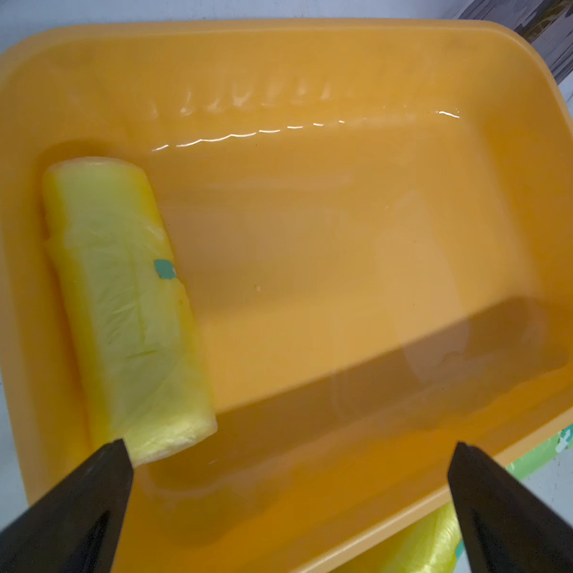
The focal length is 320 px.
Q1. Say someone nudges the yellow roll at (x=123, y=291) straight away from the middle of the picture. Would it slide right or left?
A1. Left

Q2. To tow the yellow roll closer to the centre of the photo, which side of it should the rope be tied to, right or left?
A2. Right

